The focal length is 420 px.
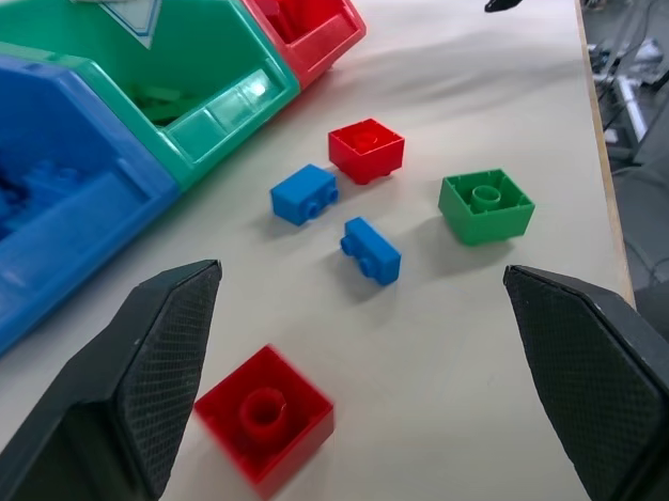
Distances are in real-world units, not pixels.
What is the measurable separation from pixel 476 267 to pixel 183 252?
0.473 ft

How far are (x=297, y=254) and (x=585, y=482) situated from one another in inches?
6.08

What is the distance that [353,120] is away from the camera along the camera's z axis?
0.300 metres

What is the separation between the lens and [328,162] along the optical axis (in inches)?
10.49

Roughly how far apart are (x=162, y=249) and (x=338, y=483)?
14.2 cm

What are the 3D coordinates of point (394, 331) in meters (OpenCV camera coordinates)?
(0.025, 0.034, 0.175)

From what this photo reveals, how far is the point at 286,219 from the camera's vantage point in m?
0.228

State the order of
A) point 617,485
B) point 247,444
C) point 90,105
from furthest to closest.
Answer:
point 90,105, point 247,444, point 617,485

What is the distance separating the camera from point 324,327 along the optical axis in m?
0.177

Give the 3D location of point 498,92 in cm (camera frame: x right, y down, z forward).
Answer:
(12.4, -12.0, 31.7)

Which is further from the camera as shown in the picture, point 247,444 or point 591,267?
point 591,267

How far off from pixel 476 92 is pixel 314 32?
0.129 meters

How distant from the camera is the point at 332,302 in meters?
0.186

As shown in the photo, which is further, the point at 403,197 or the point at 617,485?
the point at 403,197

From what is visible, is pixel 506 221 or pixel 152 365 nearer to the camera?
pixel 152 365

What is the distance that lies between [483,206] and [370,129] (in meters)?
0.090

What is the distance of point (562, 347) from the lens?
7.9cm

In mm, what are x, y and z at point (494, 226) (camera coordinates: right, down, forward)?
(76, -11, 202)

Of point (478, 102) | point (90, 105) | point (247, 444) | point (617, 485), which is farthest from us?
point (478, 102)

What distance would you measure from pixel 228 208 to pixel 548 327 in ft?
0.616

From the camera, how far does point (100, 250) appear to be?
0.175m

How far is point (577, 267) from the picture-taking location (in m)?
0.195

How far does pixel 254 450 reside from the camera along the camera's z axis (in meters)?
0.125
